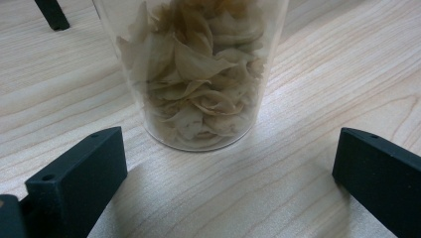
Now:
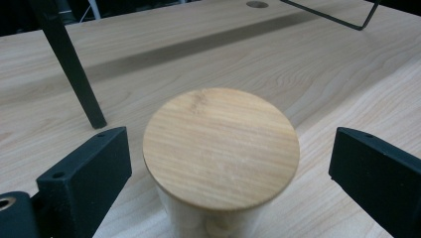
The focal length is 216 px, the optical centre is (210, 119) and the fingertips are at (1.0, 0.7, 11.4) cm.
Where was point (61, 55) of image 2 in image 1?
out of view
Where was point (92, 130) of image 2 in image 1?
[52, 32]
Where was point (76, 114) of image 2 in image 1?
[32, 18]
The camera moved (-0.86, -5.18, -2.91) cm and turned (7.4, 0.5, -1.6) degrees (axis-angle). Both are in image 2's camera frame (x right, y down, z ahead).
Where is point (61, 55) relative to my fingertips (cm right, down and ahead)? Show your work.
Match in image 1: out of view, so can't triangulate
Depth by eye ≈ 13.2 cm
Right of the camera = (x - centre x) · depth / focal length = (61 - 210) · 13.2 / 216 = -9.1 cm
Down from the camera = (y - centre y) · depth / focal length = (55 - 119) · 13.2 / 216 = -3.9 cm
From the fingertips = (right, down, depth) - fingertips = (-9.1, -3.9, 13.2) - (1.0, 0.7, 11.4) = (-10.1, -4.6, 1.8) cm
Is that point where the fingertips would close? no
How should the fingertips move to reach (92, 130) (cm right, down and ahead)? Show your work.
Match in image 1: (52, 32)
Lens distortion: small
With the camera's turn undone = (52, 32) rotated by (-7.4, -0.5, 1.6) degrees = (58, 58)
Parallax in y = 58 - 130 = -72 px
Pixels from centre = 58 - 119 = -61 px
Depth = (focal length · move down - pixels from centre · move ahead) / parallax = (216 · (-5.18) - (-61) · (-2.91)) / (-72) = (-1118.88 - 177.51) / (-72) = -1296.39 / (-72) = 18.0 cm
Right of the camera = (x - centre x) · depth / focal length = (92 - 210) · 18.0 / 216 = -9.8 cm
Down from the camera = (y - centre y) · depth / focal length = (130 - 119) · 18.0 / 216 = 0.9 cm
From the fingertips = (right, down, depth) - fingertips = (-9.8, 0.9, 18.0) - (1.0, 0.7, 11.4) = (-10.8, 0.2, 6.6) cm
Is that point where the fingertips would close? no
